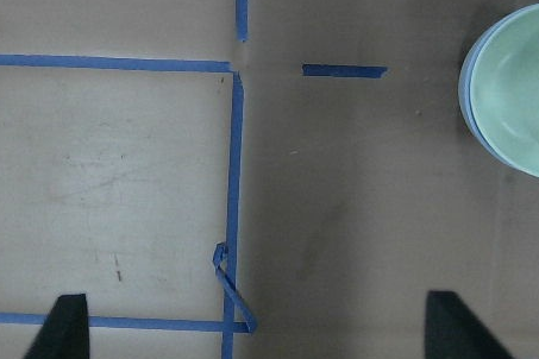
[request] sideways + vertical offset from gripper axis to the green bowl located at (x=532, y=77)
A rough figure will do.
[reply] 0.26 meters right, 0.04 meters up
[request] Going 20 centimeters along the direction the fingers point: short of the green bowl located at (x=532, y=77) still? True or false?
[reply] true
